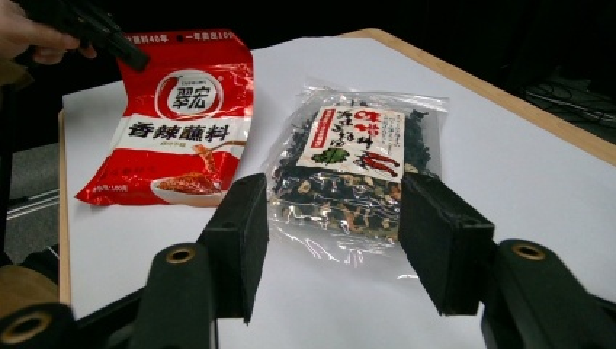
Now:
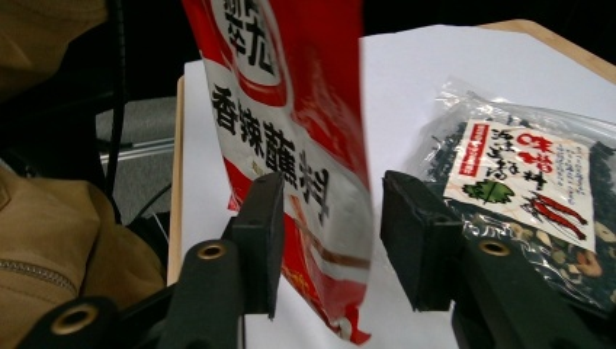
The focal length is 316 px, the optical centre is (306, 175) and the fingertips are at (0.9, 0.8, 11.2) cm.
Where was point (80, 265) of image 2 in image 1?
out of view
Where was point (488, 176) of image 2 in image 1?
[332, 145]
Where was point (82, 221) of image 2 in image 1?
out of view
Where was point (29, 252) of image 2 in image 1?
out of view
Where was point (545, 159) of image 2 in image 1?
[374, 126]
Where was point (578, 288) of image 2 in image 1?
[391, 210]
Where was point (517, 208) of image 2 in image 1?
[351, 164]
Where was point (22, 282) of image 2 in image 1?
out of view
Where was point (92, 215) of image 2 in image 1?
out of view
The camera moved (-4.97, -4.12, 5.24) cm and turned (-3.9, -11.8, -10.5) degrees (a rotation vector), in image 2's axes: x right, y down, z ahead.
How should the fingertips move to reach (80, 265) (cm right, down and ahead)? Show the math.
In image 1: out of view, so can't triangulate
Estimated depth ≈ 21.0 cm
Right of the camera ≈ -15.2 cm
Down from the camera ≈ 6.0 cm
Offset = (right, down, depth) − fingertips = (-15.2, 6.0, 21.0) − (0.9, 0.8, 11.2) = (-16.1, 5.2, 9.8) cm
Would closing now pinch that exact spot? no
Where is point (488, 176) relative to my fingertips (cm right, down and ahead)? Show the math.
In image 1: (332, 145)
Lens distortion: small
With the camera's turn undone = (332, 145) rotated by (3.9, 11.8, 10.5) degrees = (407, 133)
Shift in x = 407 − 488 = -81 px
Pixels from centre = 407 − 306 = 101 px
Depth = (focal length × move right − pixels from centre × move ahead) / shift = (316 × (-4.97) − 101 × 5.24) / (-81) = (-1570.52 − 529.24) / (-81) = -2099.76 / (-81) = 25.9 cm
Right of the camera = (x − centre x) × depth / focal length = (488 − 306) × 25.9 / 316 = 14.9 cm
Down from the camera = (y − centre y) × depth / focal length = (176 − 175) × 25.9 / 316 = 0.1 cm
Offset = (right, down, depth) − fingertips = (14.9, 0.1, 25.9) − (0.9, 0.8, 11.2) = (14.0, -0.7, 14.7) cm
Would closing now pinch that exact spot? no
